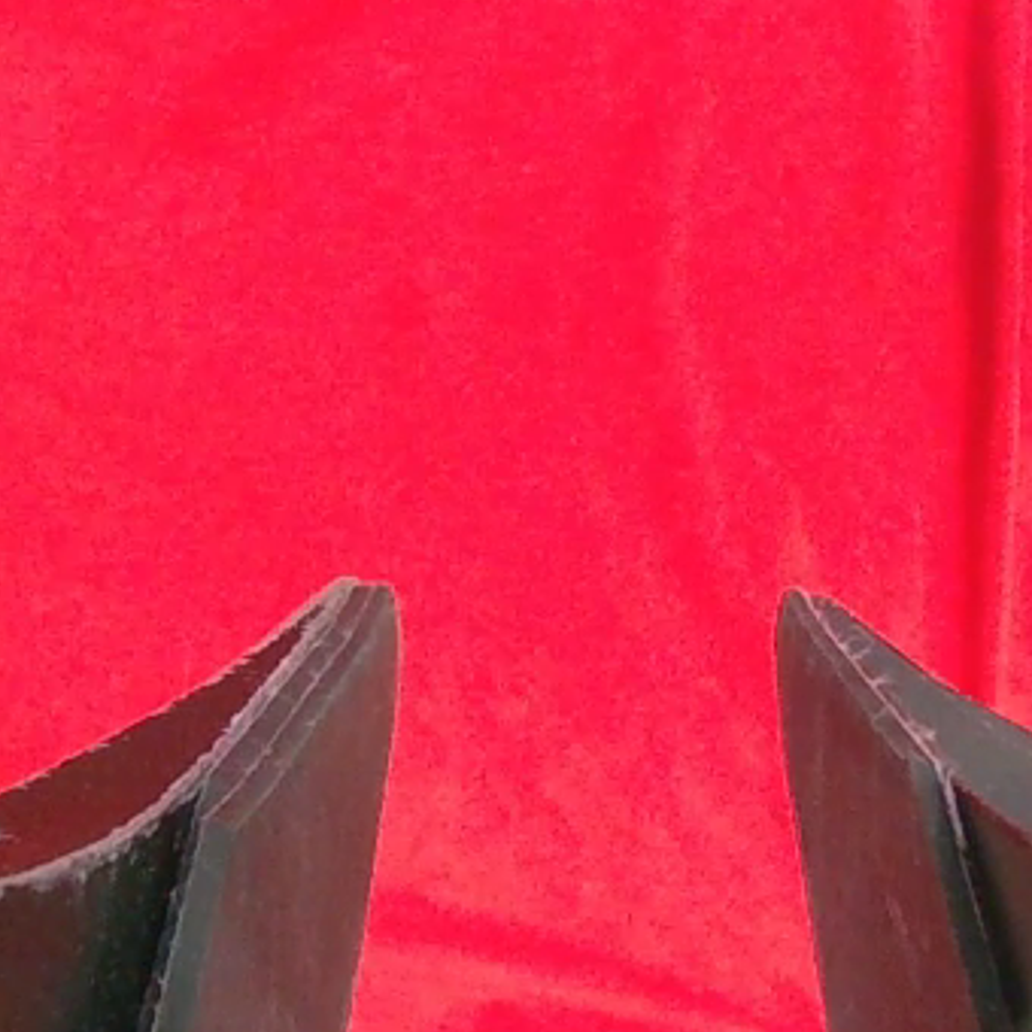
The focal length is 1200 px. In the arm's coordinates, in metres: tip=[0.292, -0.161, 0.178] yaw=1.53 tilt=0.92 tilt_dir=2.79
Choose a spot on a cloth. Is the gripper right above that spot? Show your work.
Cloth: pixel (590, 186)
Where the gripper would land: (349, 519)
Gap right in the image: about 0.064 m
Gap up in the image: about 0.088 m
Image right, in the arm's axes = (cos(yaw), sin(yaw)) = (cos(1.53), sin(1.53)) = (0.041, 0.999)
Image up, in the arm's axes = (-sin(yaw), cos(yaw)) = (-0.999, 0.041)
Move = gap right * image right + gap up * image up = 0.064 * (0.041, 0.999) + 0.088 * (-0.999, 0.041) = (-0.085, 0.068) m
Goal = tip + move = (0.292, -0.161) + (-0.085, 0.068) = (0.207, -0.093) m
Length of the move = sqrt((-0.085)^2 + 0.068^2) = 0.109 m
Lined up (within 0.02 m)? 0.109 >= 0.02, so no
